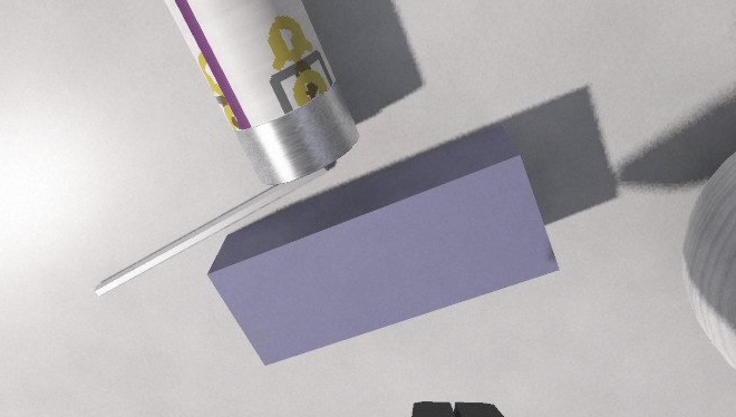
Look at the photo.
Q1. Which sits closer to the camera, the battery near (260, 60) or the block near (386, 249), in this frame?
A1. The battery

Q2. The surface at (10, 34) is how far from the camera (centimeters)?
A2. 14 centimeters

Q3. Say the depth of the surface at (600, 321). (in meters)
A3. 0.17 meters

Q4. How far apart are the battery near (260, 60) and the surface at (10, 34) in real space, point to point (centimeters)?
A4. 7 centimeters

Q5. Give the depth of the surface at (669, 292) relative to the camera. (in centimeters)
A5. 17 centimeters

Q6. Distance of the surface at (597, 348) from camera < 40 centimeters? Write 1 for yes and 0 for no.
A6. 1

